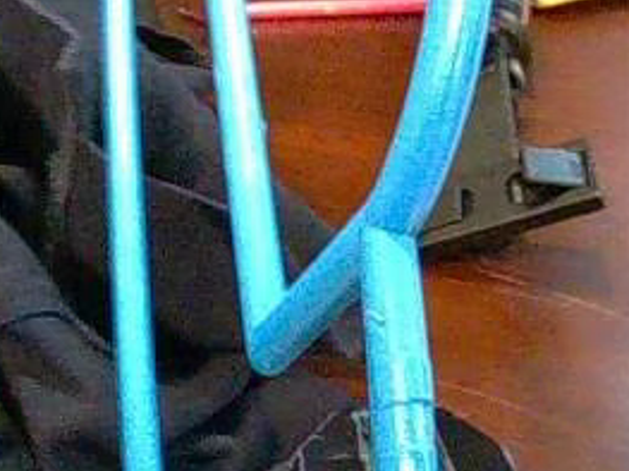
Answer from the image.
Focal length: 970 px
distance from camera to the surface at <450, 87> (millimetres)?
102
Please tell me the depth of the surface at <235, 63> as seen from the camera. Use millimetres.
186
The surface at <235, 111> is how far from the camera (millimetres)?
179
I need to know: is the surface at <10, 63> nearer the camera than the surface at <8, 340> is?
No
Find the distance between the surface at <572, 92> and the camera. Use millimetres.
466
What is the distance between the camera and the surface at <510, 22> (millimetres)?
433
